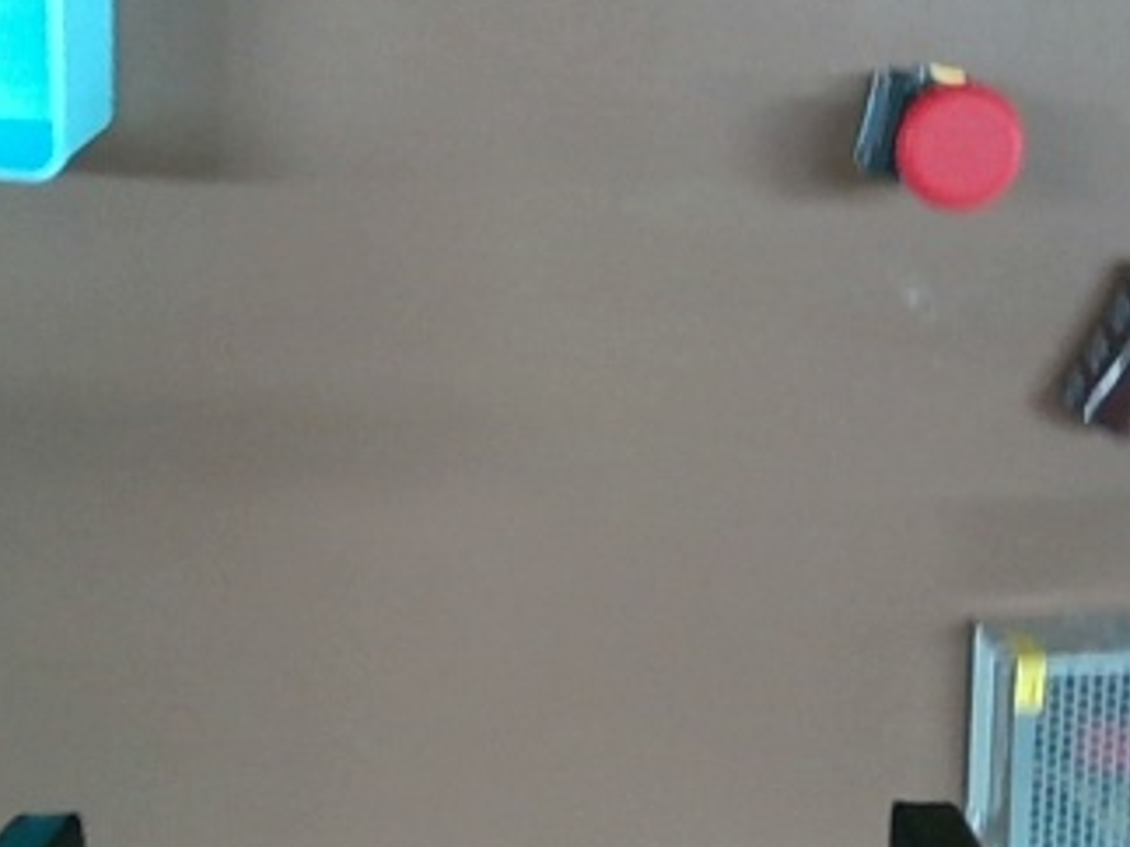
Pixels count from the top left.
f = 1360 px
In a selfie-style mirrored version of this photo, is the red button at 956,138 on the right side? no
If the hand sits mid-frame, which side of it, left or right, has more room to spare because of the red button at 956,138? left
